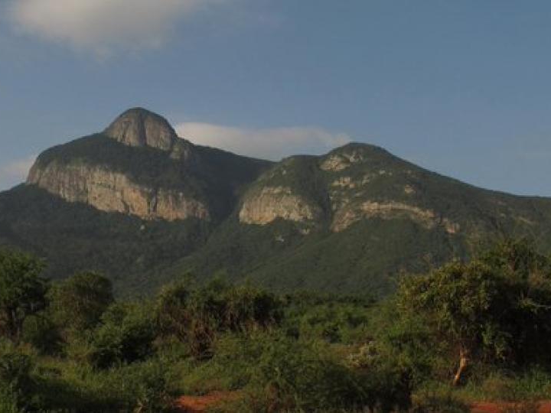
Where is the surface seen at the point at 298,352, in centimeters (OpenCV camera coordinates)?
(39, 252, 1131)

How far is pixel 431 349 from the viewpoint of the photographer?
52.3 feet

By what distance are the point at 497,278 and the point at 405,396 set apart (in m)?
5.53

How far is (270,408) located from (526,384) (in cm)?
685

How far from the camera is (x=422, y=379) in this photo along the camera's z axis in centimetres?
1318

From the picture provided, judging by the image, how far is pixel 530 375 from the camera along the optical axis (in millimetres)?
15320

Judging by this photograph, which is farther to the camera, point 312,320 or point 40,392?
point 312,320

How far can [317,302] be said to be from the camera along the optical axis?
53.1m

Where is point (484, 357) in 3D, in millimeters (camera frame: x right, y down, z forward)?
(4941, 3569, 15510)

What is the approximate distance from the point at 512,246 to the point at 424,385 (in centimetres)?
893

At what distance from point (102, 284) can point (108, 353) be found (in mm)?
14988

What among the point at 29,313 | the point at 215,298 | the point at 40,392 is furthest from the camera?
the point at 29,313

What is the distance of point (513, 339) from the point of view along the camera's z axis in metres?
15.8

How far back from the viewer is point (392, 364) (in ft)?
39.2

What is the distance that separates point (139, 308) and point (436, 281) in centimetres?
1313

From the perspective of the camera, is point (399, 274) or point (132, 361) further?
point (132, 361)

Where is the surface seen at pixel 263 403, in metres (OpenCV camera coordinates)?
(-0.20, 3.28, 10.87)

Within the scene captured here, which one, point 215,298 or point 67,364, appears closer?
point 67,364

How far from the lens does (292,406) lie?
1068 centimetres

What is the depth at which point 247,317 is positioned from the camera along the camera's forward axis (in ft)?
76.9

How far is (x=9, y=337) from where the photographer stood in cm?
2922

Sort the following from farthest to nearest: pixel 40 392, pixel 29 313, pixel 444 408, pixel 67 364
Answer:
pixel 29 313
pixel 67 364
pixel 40 392
pixel 444 408

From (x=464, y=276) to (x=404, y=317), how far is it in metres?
2.09
